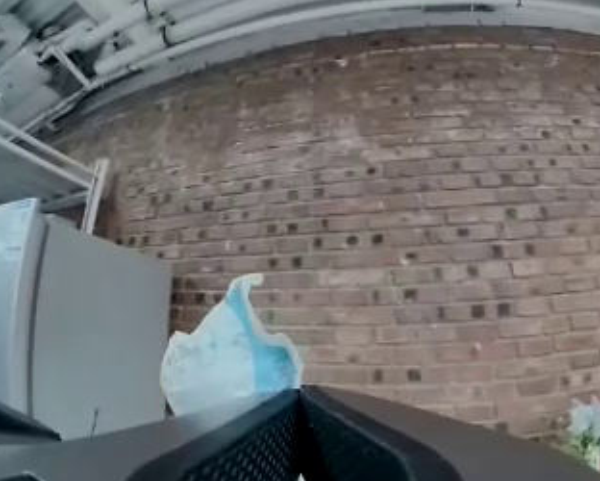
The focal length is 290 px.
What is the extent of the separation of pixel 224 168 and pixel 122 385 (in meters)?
0.82

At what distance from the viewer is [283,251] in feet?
3.11

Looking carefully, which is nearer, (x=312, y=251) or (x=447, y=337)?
(x=447, y=337)

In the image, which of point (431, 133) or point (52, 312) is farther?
point (431, 133)

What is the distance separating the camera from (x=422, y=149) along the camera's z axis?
35.84 inches

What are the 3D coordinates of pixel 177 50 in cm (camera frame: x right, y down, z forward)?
(-55.3, -84.7, 112.2)

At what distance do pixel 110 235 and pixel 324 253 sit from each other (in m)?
0.97

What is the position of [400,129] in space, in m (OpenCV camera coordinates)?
(0.352, -0.389, 0.948)

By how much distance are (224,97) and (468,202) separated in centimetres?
108.4

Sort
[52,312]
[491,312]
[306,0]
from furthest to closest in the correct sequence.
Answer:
[306,0]
[491,312]
[52,312]

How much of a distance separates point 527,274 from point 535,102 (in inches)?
25.82

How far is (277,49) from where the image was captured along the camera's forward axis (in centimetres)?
121.3

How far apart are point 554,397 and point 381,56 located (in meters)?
1.36

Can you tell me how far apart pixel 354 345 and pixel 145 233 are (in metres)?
0.92

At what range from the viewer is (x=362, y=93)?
1027 mm

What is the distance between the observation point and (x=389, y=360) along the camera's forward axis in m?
0.78

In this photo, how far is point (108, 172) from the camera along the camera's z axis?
130.0 centimetres

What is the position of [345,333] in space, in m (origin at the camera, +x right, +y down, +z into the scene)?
(0.133, 0.277, 0.832)

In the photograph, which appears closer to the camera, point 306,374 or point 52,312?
point 52,312

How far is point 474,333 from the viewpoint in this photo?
73.2cm

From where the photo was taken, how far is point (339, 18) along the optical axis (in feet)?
3.52

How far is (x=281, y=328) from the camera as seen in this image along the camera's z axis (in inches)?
34.91

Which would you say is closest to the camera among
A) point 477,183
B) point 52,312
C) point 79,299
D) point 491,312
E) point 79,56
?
point 52,312
